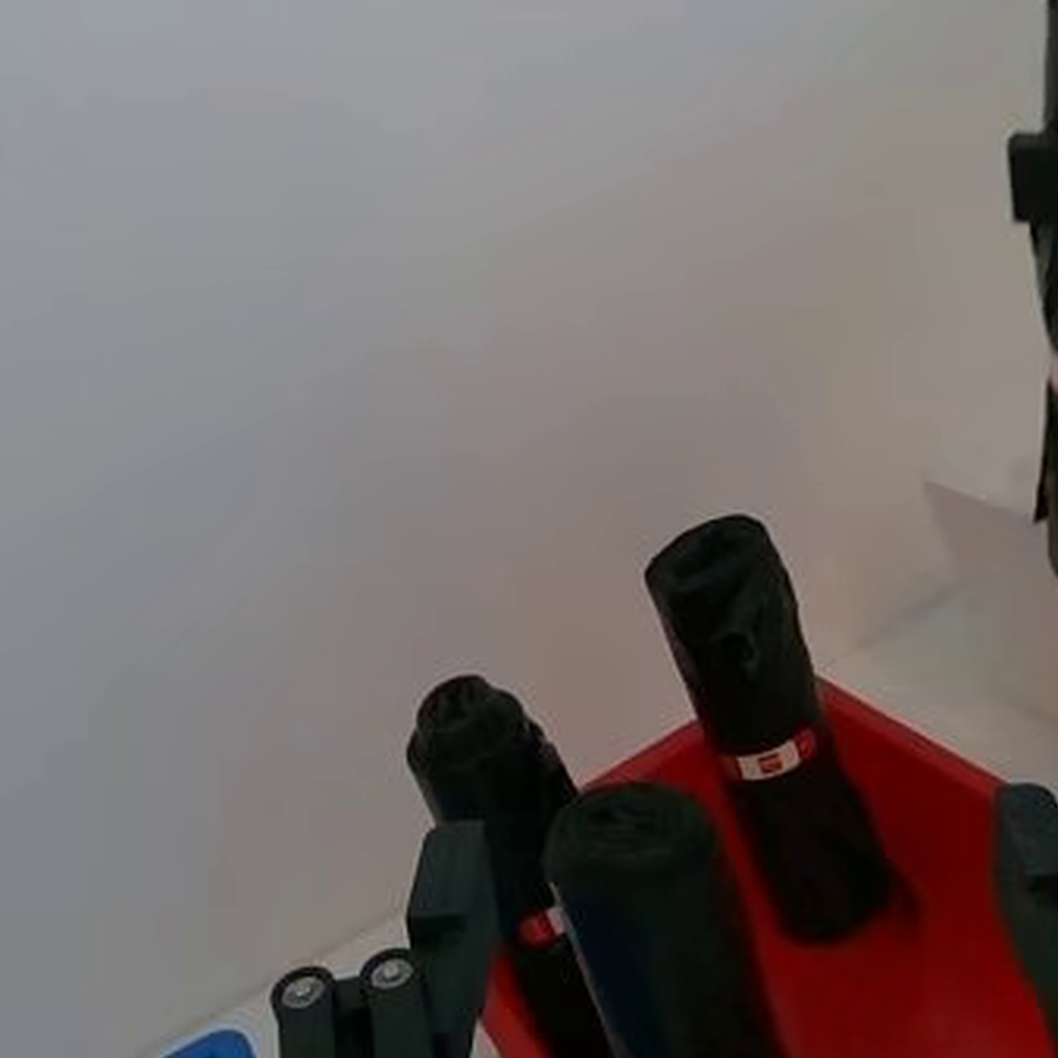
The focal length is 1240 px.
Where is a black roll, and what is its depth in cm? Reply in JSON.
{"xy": [658, 931], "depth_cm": 27.5}
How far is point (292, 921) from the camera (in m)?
0.522
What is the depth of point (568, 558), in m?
0.555
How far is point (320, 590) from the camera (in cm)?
50.3
